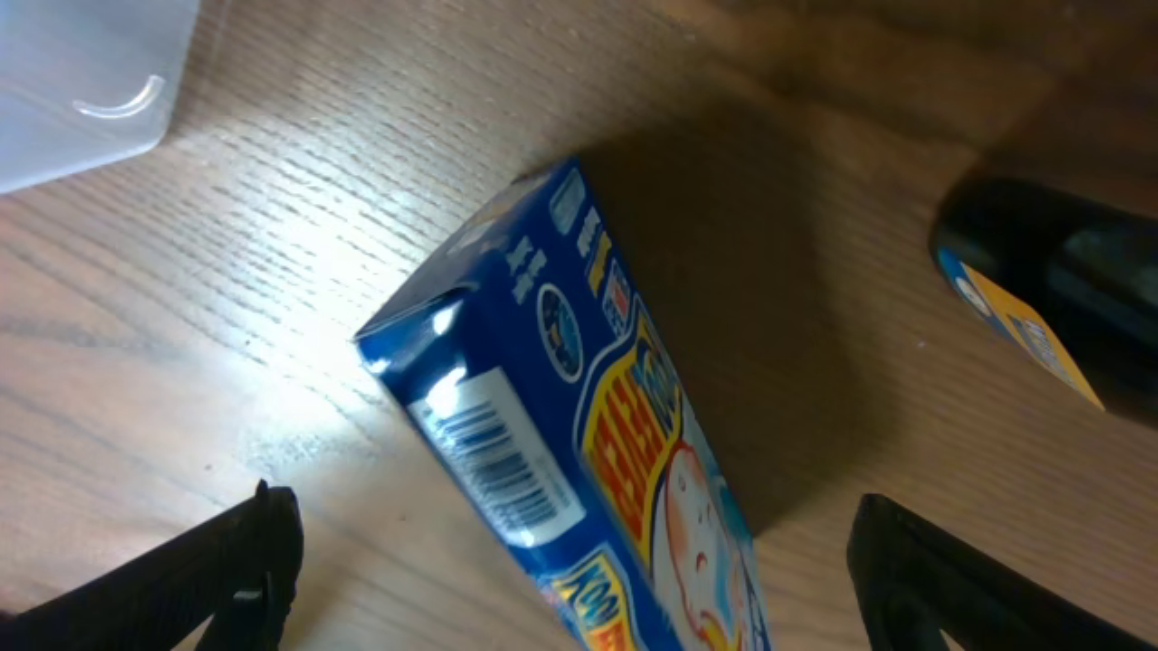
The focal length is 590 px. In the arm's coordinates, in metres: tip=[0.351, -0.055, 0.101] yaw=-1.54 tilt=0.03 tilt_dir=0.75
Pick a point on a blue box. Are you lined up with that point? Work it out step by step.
Blue box: pixel (512, 349)
Where the gripper would land: (574, 485)
Error right in the picture ≈ -0.011 m
Error up in the picture ≈ 0.025 m
Picture right, in the arm's axes = (cos(yaw), sin(yaw)) = (cos(-1.54), sin(-1.54)) = (0.031, -1.000)
Picture up, in the arm's axes = (-sin(yaw), cos(yaw)) = (1.000, 0.031)
Move = error right × picture right + error up × picture up = -0.011 × (0.031, -1.000) + 0.025 × (1.000, 0.031) = (0.025, 0.012) m
Target = tip + move = (0.351, -0.055) + (0.025, 0.012) = (0.376, -0.043) m
Length of the move = √(0.025² + 0.012²) = 0.028 m
Lined up (within 0.02 m)? 0.028 ≥ 0.02, so no
